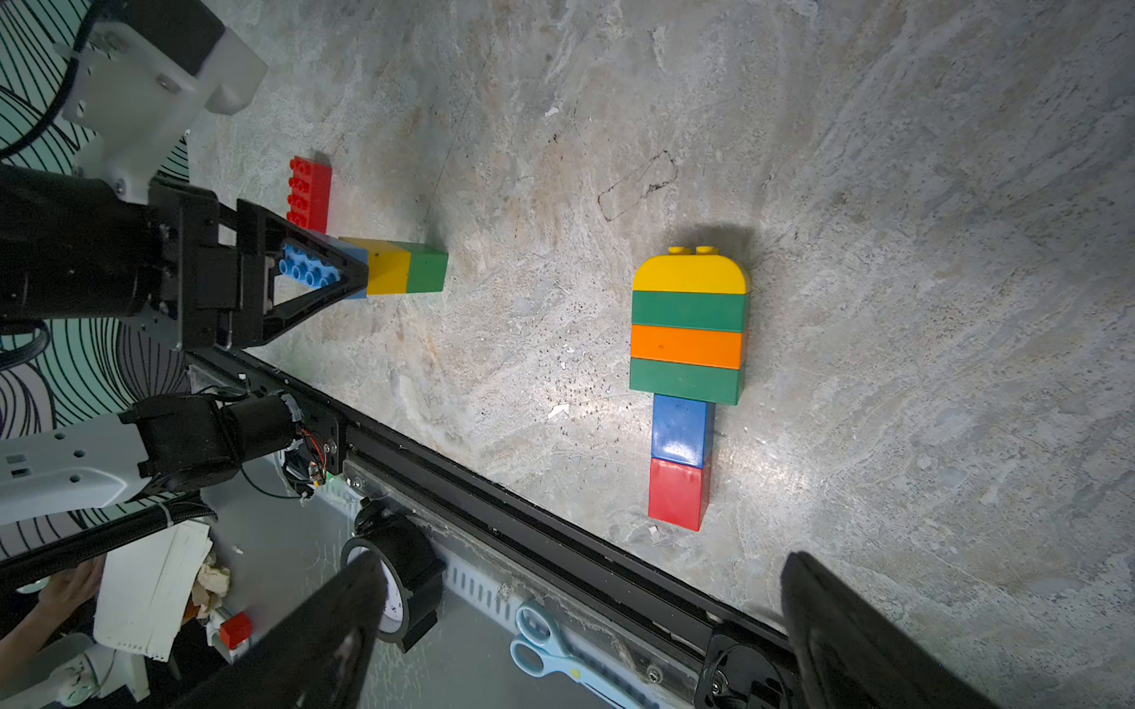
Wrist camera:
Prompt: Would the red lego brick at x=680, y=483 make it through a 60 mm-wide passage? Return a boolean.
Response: true

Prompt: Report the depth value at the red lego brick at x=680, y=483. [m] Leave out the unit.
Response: 0.243

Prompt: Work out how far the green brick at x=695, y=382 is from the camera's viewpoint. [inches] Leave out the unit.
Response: 9.0

